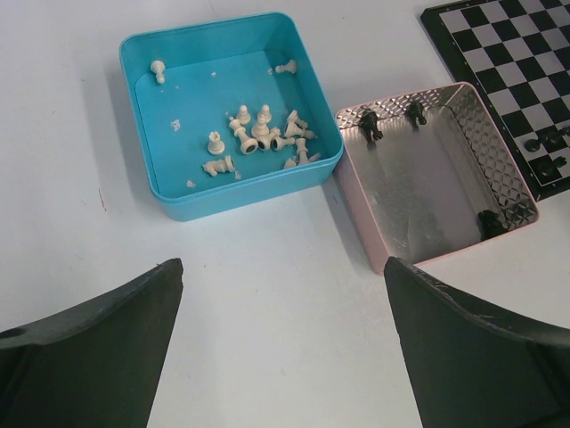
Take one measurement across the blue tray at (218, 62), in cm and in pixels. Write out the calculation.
Physical size: about 19.5 cm
Edge pixels: (213, 22), (255, 201)
Size in the image = sqrt((255 - 213)^2 + (201 - 22)^2) = 184 px
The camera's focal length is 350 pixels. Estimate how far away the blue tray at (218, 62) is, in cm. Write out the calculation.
Depth = focal length * physical size / size in the image = 350 * 19.5 / 184 = 37.1 cm
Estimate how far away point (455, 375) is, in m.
0.09
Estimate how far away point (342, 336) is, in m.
0.33
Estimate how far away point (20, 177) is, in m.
0.34
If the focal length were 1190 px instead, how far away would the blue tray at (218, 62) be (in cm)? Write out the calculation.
Depth = focal length * physical size / size in the image = 1190 * 19.5 / 184 = 126.1 cm
